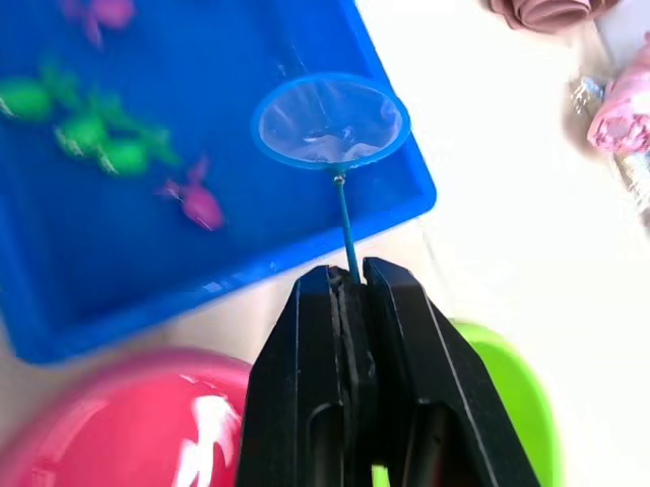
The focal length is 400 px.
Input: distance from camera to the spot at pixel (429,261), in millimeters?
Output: Around 312 mm
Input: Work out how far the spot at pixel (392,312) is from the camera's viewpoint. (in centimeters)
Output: Around 6.8 cm
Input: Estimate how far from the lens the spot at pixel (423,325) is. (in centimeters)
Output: Around 6.5 cm
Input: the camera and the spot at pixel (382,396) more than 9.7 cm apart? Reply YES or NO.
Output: NO
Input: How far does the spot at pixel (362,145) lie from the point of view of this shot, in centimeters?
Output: Around 18.4 cm
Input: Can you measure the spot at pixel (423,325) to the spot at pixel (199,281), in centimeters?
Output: Around 11.5 cm
